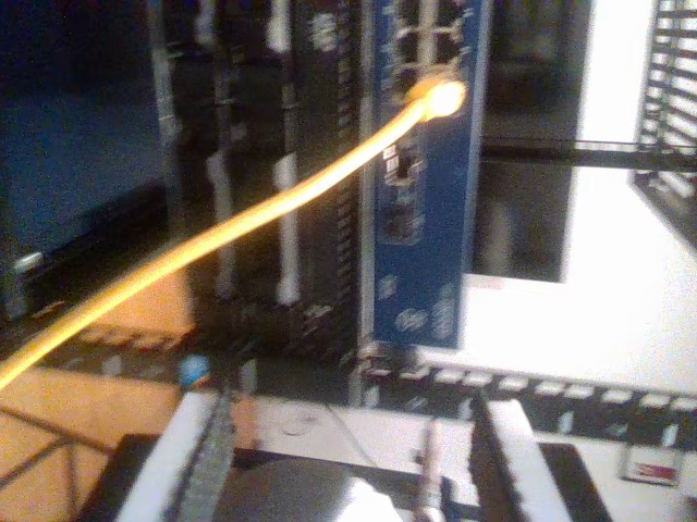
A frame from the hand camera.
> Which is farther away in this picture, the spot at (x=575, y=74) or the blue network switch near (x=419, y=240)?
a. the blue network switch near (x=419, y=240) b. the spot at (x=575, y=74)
b. the spot at (x=575, y=74)
